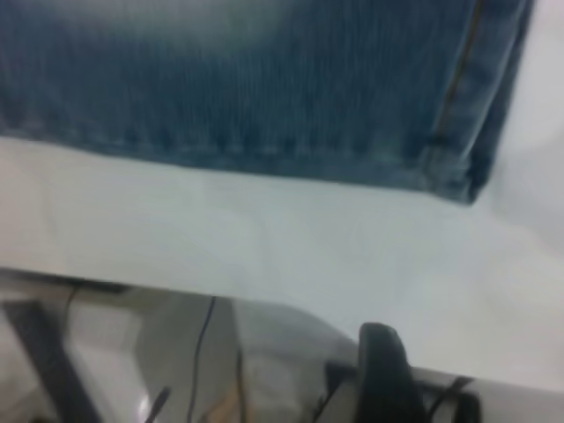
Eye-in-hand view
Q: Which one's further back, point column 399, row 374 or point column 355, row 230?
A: Point column 355, row 230.
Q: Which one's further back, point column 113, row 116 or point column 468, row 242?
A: Point column 113, row 116.
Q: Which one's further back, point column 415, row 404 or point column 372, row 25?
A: Point column 372, row 25.
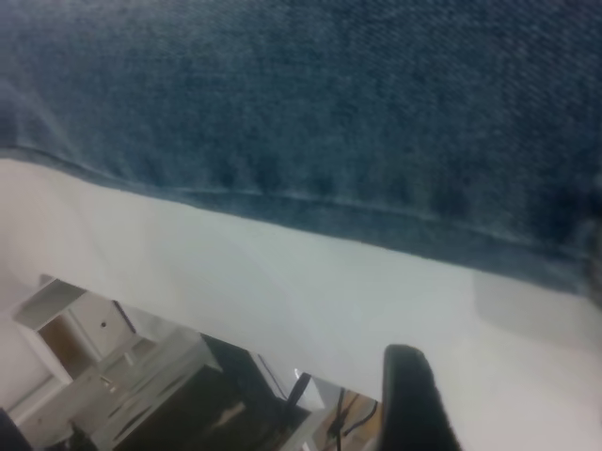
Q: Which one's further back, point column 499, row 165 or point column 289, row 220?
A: Point column 289, row 220.
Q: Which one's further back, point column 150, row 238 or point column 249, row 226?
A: Point column 150, row 238.
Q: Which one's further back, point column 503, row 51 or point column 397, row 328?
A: Point column 397, row 328.
